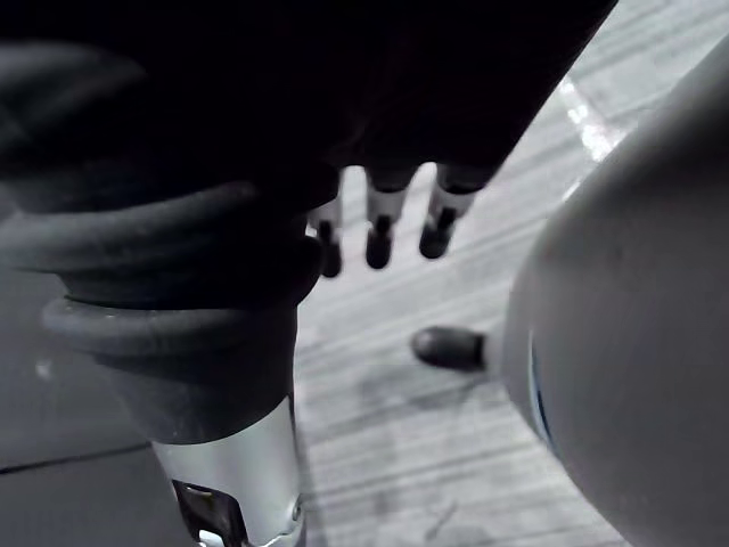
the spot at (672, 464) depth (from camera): 98 mm
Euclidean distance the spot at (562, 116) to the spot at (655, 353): 544 mm
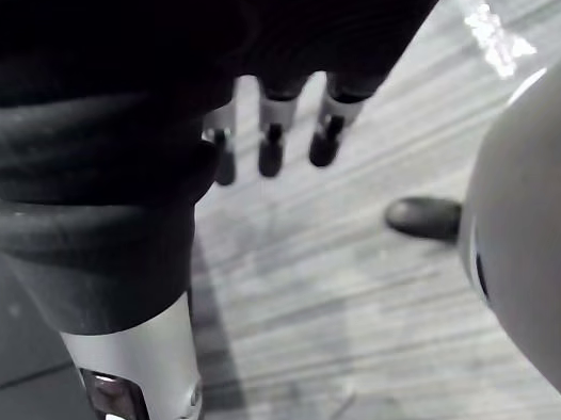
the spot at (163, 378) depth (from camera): 91 mm
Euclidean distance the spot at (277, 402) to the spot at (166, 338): 551 mm
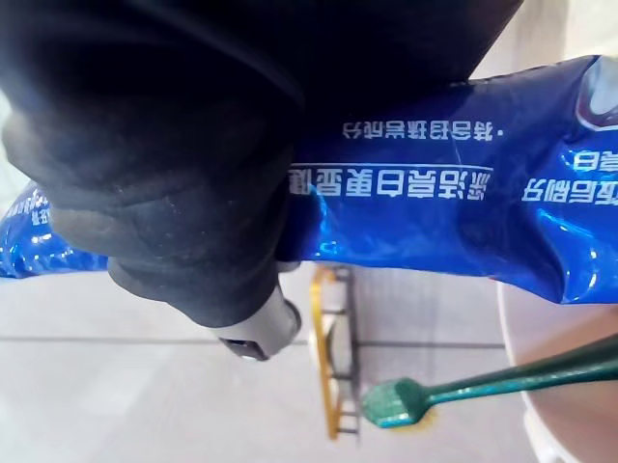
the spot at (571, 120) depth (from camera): 70 mm
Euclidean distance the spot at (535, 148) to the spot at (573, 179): 12 mm
